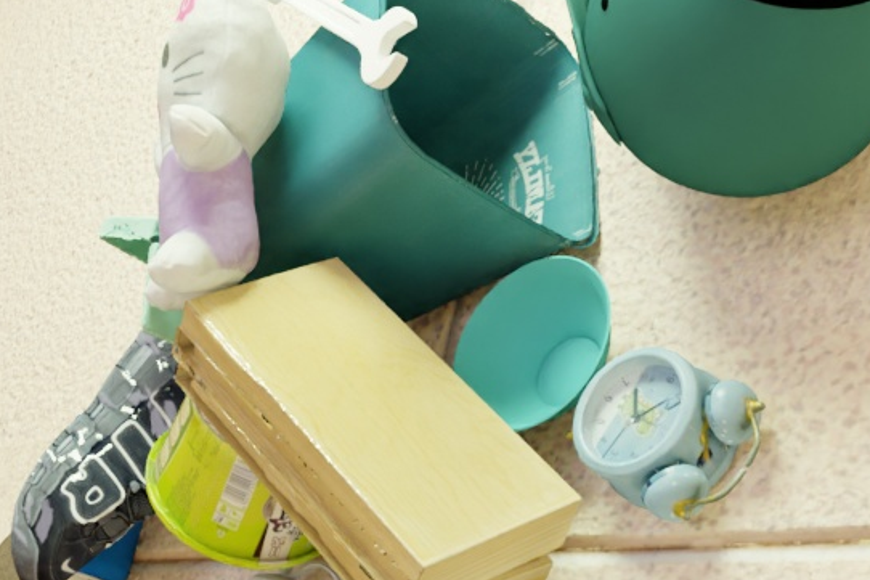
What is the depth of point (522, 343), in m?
0.914
